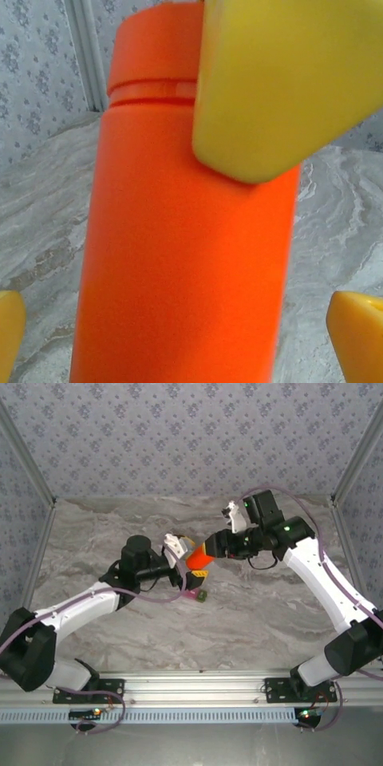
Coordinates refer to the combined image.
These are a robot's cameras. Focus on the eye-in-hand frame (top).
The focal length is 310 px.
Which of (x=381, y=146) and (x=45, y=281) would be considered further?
(x=381, y=146)

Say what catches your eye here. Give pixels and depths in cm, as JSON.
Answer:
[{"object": "bottle", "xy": [183, 239], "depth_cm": 6.5}]

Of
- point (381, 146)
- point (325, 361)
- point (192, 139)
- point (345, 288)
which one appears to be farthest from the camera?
point (381, 146)

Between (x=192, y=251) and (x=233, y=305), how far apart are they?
1.5 cm

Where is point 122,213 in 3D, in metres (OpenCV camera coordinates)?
(-0.015, 0.005, 0.068)

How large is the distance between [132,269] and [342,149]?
1.982 feet

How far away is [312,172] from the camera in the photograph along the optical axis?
535 mm

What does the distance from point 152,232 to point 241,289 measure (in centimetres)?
2.2

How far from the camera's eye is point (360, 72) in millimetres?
45

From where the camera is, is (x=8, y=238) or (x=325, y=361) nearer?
(x=325, y=361)

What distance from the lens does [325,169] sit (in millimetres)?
543

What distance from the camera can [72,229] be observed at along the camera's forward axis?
0.436m

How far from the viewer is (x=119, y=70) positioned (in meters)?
0.069

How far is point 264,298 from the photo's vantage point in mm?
71

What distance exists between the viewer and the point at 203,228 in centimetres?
6.4

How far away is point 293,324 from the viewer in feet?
1.081

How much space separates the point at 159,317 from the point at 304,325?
0.311 metres

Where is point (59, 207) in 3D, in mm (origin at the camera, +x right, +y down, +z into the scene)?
(-206, 25, 474)
